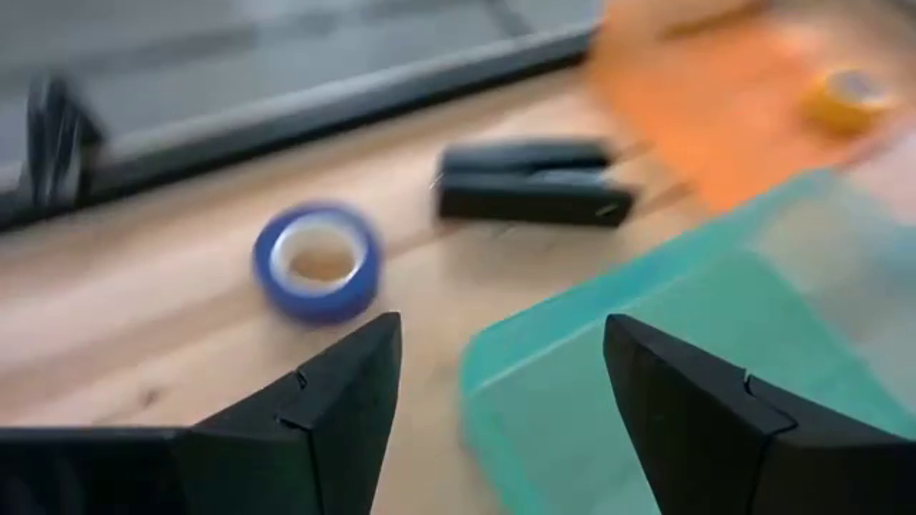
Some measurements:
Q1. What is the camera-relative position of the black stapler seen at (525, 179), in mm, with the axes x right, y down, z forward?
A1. (38, -49, 274)

